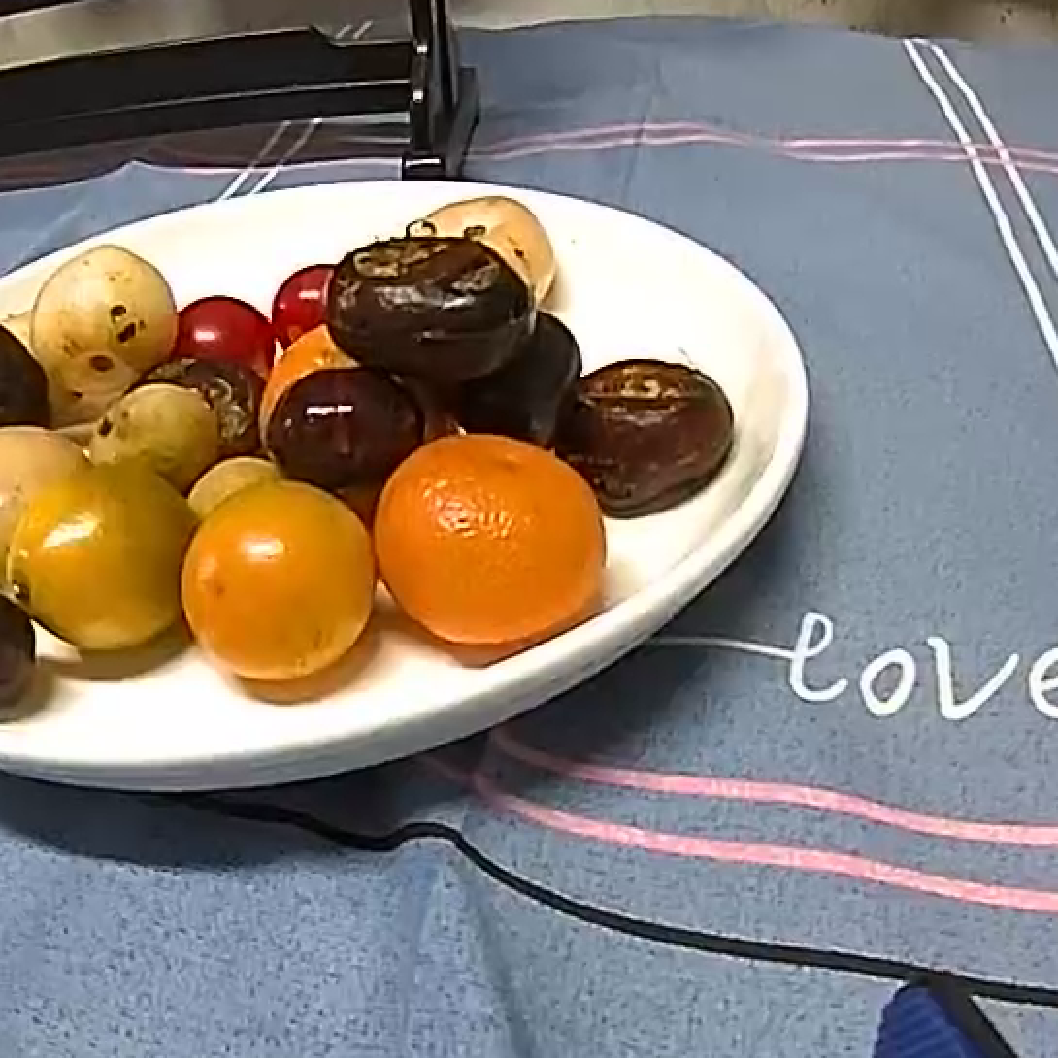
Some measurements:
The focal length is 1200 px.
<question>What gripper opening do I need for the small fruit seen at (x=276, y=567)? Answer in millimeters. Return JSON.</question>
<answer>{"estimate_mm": 36}</answer>
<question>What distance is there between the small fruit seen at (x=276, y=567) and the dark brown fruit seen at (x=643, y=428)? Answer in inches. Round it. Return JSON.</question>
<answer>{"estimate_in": 4}</answer>
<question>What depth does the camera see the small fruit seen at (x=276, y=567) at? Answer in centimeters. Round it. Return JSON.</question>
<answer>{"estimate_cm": 22}</answer>
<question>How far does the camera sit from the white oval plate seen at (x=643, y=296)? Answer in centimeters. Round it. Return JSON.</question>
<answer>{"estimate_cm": 32}</answer>
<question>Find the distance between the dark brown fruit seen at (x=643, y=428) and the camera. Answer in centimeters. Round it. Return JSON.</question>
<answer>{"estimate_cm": 25}</answer>
